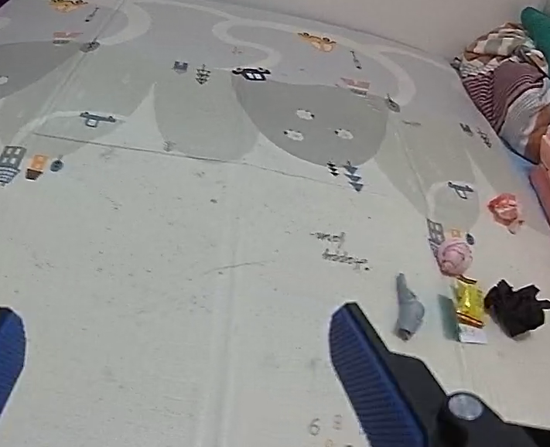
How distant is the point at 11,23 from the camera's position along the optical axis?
1.12 m

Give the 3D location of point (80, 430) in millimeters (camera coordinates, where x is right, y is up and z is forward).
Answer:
(-223, -256, 502)

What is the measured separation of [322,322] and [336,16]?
120.9cm

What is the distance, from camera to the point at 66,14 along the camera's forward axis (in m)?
1.22

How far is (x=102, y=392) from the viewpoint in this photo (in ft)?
1.79

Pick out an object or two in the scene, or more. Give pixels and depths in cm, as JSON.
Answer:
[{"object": "grey scrap", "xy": [410, 307], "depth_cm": 73.7}, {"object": "play mat", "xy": [143, 230], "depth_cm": 73.4}, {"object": "yellow wrapper", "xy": [469, 299], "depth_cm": 78.8}, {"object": "black crumpled wad", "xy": [518, 307], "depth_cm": 76.4}, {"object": "red crumple", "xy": [507, 210], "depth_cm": 97.4}, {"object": "pink ball", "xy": [456, 257], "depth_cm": 82.7}]

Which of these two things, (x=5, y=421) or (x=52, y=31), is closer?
(x=5, y=421)

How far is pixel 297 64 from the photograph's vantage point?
4.177 ft

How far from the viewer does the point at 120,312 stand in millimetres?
630

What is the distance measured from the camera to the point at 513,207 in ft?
3.16

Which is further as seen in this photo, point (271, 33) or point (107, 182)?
point (271, 33)

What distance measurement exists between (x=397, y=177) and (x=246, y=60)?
0.52m

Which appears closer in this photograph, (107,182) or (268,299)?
(268,299)

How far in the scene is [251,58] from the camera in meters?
1.23

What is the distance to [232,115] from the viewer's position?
101.4cm

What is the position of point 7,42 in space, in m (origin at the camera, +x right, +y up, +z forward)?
(-0.691, 0.479, 1.043)

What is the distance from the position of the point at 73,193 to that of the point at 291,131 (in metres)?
0.49

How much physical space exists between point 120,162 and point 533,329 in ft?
2.70
